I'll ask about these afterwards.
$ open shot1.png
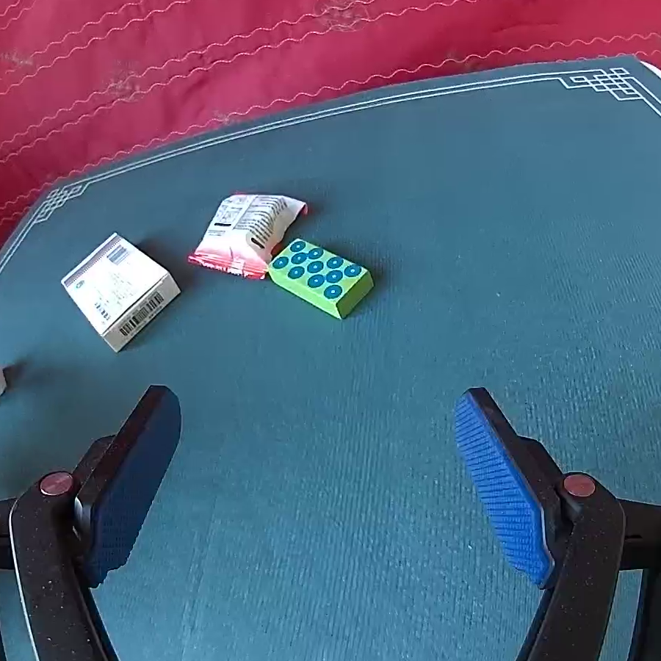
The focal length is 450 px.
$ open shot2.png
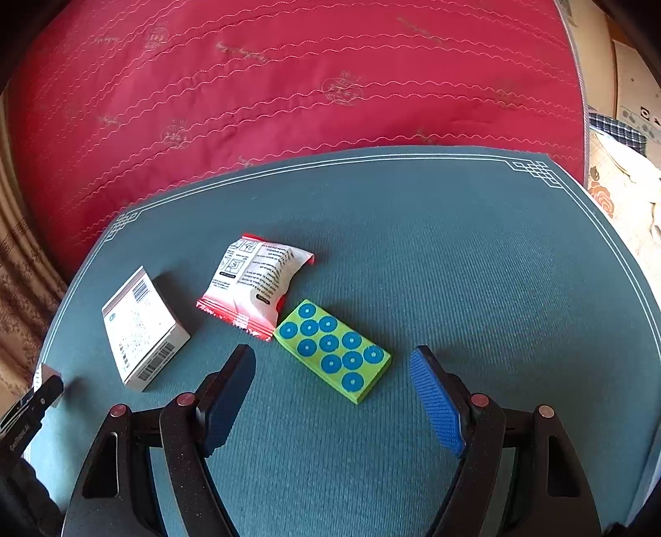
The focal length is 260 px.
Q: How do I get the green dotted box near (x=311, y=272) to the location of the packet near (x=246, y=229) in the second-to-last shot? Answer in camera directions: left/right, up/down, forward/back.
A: 0.043 m left / 0.028 m up / 0.031 m forward.
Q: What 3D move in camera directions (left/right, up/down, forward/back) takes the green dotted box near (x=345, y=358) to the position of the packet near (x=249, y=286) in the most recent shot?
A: 0.056 m left / 0.035 m up / 0.026 m forward.
